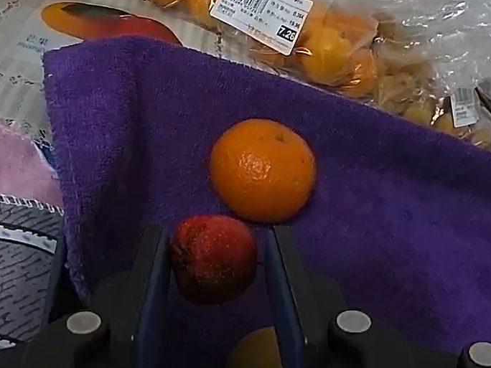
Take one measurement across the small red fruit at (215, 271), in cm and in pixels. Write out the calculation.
Physical span ≈ 2.3 cm
Endpoints: (210, 213), (219, 303)
Span in the image = √((219 - 210)² + (303 - 213)²) = 90 px
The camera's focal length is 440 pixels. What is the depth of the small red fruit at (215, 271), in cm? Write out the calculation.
Depth = focal length · physical span / span in the image = 440 · 2.3 / 90 = 11.2 cm
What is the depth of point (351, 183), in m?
0.21
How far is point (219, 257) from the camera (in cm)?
10.5
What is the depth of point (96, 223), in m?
0.11
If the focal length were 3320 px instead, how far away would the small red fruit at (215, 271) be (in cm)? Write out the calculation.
Depth = focal length · physical span / span in the image = 3320 · 2.3 / 90 = 84.8 cm
